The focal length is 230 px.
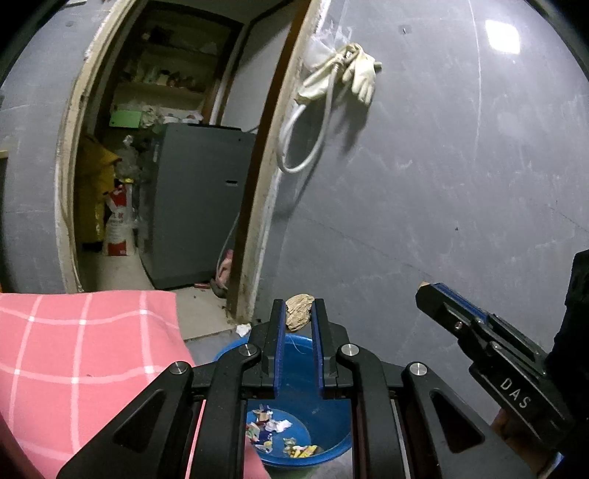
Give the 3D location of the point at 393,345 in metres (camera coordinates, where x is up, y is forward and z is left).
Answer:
(-0.298, 0.601, -0.299)

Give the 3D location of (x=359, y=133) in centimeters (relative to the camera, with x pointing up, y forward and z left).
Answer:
(37.7, 65.2, -20.6)

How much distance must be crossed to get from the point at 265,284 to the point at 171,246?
1.648ft

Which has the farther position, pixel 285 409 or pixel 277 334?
pixel 285 409

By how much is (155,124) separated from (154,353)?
5.621ft

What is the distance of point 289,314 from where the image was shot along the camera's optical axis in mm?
117

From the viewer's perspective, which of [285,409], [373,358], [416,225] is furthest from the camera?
[416,225]

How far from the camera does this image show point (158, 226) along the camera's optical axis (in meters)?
0.900

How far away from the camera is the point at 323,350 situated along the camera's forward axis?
0.077 meters

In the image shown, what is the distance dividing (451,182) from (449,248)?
0.172 meters

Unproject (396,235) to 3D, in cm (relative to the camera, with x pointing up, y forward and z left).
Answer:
(3.6, 59.4, -28.3)

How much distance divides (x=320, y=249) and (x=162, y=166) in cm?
75.3

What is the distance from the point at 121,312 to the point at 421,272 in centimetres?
66.1

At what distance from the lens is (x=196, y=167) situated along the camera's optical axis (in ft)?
3.036

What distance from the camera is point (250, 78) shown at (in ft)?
3.895

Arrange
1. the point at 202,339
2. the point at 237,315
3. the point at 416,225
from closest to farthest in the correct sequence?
1. the point at 416,225
2. the point at 202,339
3. the point at 237,315

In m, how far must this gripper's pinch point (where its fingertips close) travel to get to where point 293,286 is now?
0.795

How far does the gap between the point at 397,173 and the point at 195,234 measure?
3.091ft

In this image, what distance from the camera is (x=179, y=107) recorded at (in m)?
1.409

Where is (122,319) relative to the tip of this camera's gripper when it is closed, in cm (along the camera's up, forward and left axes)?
(-6.3, 10.0, 23.8)

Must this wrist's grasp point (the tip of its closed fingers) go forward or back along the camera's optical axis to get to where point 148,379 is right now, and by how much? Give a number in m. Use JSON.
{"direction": "forward", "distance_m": 0.034}

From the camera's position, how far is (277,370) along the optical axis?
71 mm

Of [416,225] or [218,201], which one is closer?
[416,225]

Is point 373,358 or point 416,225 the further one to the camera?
point 416,225

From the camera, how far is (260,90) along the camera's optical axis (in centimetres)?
110.3

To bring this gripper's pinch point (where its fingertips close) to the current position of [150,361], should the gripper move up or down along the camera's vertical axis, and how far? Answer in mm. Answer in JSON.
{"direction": "down", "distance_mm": 89}

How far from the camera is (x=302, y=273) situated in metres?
0.877
